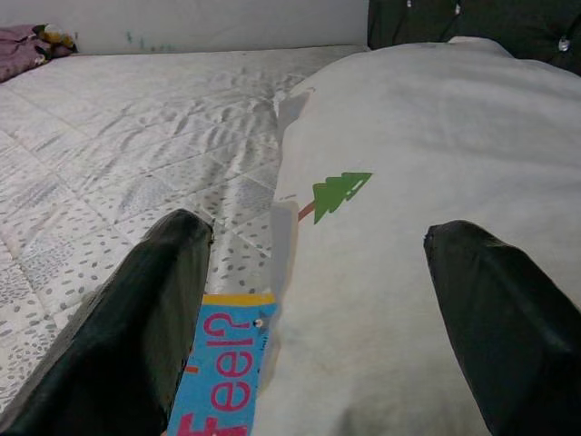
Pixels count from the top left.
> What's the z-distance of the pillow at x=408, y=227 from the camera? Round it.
roughly 0.20 m
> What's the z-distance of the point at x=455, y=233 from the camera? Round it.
roughly 0.09 m
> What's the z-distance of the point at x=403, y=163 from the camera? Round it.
roughly 0.23 m
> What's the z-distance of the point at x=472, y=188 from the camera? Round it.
roughly 0.20 m
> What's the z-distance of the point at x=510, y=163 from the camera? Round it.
roughly 0.20 m
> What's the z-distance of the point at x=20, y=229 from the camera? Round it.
roughly 0.45 m
